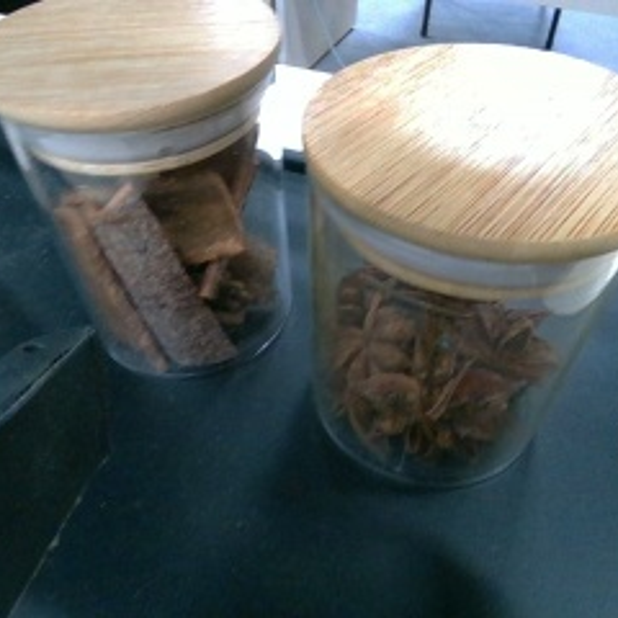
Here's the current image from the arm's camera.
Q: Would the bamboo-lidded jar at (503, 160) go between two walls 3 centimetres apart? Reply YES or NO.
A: NO
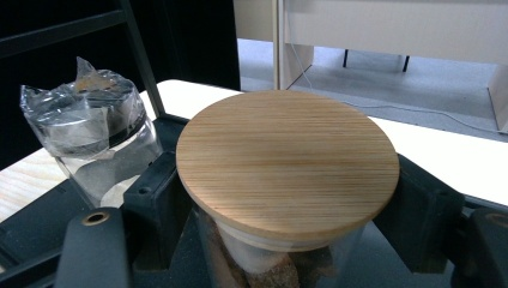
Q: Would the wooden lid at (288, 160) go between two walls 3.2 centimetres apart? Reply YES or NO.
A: NO
